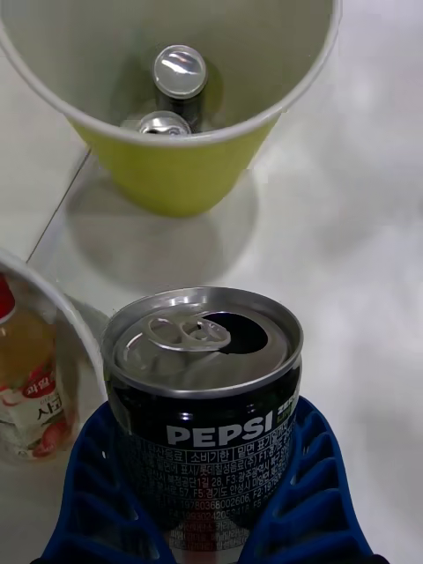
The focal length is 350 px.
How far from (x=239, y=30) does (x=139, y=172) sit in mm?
169

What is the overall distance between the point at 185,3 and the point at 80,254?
27.0 cm

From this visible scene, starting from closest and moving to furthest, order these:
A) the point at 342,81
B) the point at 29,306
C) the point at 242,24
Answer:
the point at 29,306 → the point at 242,24 → the point at 342,81

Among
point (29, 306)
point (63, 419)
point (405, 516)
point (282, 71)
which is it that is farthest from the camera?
point (405, 516)

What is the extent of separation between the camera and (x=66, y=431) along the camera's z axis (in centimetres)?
34.2

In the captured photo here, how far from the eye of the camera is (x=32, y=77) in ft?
0.62

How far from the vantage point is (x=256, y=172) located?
0.43 m

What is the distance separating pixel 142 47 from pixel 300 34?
16.6 cm

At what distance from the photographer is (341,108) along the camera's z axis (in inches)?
17.51

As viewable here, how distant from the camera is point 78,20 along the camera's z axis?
278 millimetres

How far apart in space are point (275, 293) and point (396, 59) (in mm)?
356

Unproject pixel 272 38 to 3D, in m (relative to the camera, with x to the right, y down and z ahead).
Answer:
(0.051, -0.202, 0.282)

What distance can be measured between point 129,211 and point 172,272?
0.295ft

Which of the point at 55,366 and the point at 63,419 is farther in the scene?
the point at 63,419

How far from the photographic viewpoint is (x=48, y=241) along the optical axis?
404 mm

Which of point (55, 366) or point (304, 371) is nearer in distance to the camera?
point (55, 366)

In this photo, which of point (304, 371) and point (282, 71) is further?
point (304, 371)

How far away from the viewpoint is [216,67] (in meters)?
0.35

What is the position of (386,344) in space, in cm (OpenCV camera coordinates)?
(21.4, 7.3, 41.9)

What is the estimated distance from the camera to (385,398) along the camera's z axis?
41.2 cm

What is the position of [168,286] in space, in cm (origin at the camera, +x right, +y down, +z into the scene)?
(-4.9, 0.4, 40.7)

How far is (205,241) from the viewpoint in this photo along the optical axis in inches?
16.37

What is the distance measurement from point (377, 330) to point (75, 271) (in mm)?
368
